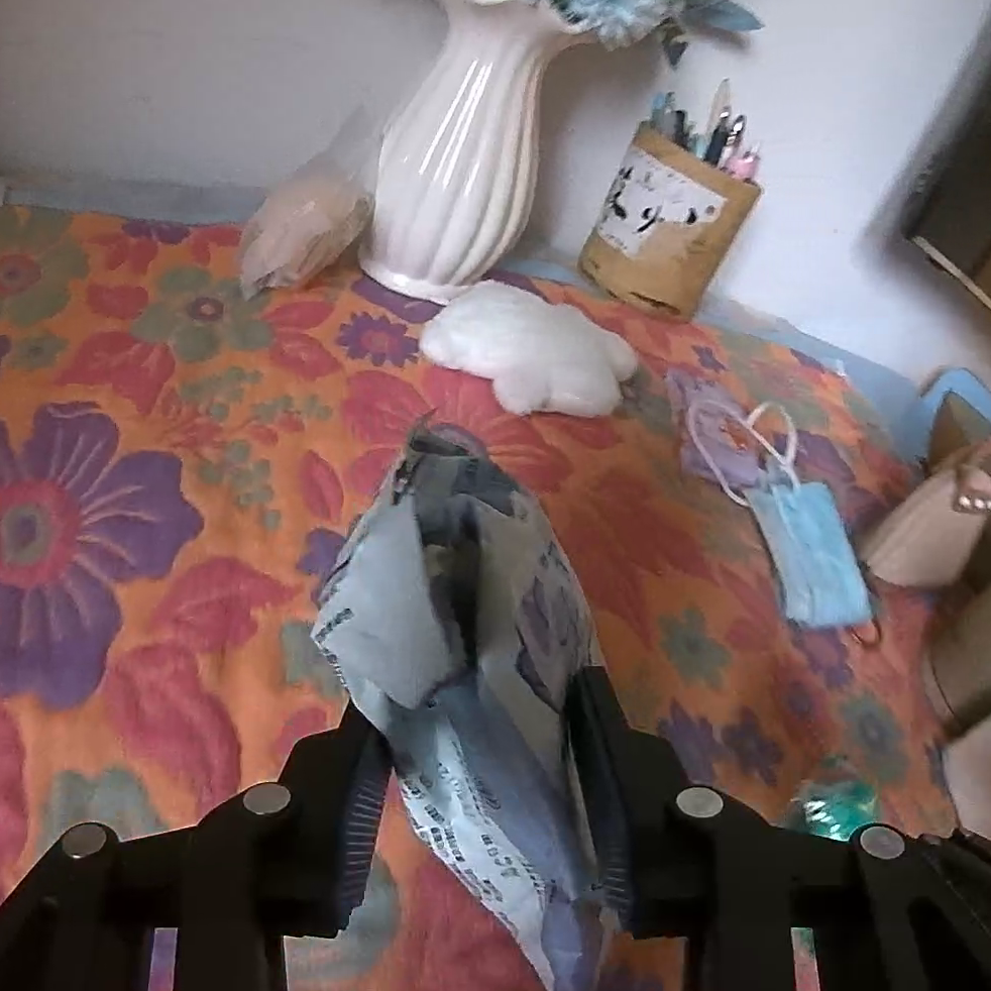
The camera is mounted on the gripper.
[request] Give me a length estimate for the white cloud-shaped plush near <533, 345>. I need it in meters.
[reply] 0.087 meters
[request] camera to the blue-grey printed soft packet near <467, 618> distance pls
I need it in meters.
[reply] 0.100 meters
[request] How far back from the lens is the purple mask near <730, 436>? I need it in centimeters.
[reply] 29.7 centimeters
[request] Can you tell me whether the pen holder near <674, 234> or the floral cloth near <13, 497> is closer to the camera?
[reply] the floral cloth
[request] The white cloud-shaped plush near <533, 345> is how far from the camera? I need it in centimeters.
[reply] 25.8 centimeters
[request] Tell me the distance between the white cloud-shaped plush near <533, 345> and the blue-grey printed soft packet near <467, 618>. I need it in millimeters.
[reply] 184 millimeters
